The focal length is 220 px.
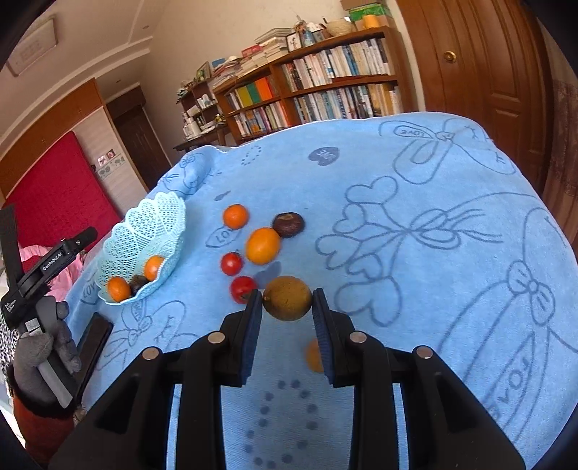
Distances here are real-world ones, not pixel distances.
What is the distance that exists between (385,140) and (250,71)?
142.0 centimetres

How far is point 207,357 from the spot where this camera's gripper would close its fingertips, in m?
0.069

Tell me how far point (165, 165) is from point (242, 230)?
5646 mm

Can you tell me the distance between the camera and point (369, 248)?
21.8cm

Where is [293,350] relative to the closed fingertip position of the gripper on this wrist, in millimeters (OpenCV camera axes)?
(5, 56, 39)

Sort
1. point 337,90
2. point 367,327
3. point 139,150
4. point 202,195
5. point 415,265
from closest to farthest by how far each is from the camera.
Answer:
point 367,327, point 415,265, point 202,195, point 337,90, point 139,150

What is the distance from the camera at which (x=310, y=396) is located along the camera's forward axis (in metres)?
0.134

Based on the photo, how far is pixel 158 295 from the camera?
10.79 inches

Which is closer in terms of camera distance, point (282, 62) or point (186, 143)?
point (282, 62)

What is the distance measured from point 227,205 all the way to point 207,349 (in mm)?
343

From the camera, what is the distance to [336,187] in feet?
1.034

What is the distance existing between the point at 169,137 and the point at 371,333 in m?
5.123

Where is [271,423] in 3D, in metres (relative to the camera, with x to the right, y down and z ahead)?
(-0.011, 0.136, 0.122)

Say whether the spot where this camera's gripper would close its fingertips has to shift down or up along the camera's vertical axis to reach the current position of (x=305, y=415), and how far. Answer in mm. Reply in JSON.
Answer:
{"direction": "down", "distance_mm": 90}

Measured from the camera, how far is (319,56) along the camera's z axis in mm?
970

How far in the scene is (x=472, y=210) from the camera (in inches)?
7.66

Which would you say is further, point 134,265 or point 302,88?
point 302,88

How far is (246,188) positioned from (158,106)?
4686 mm

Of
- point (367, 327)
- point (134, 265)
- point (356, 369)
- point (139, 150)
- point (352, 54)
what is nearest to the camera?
point (356, 369)

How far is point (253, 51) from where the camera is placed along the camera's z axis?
3.700ft

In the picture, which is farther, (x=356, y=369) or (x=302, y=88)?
(x=302, y=88)

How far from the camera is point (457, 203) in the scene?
211 millimetres

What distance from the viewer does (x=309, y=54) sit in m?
0.997

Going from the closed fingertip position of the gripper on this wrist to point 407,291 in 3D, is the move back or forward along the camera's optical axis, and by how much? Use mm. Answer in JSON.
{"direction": "forward", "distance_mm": 40}

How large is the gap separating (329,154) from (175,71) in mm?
3331

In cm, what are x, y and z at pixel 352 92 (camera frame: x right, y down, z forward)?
(37.0, -83.0, 102.4)

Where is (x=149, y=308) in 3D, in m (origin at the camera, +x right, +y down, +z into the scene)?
(-0.195, 0.099, 0.261)
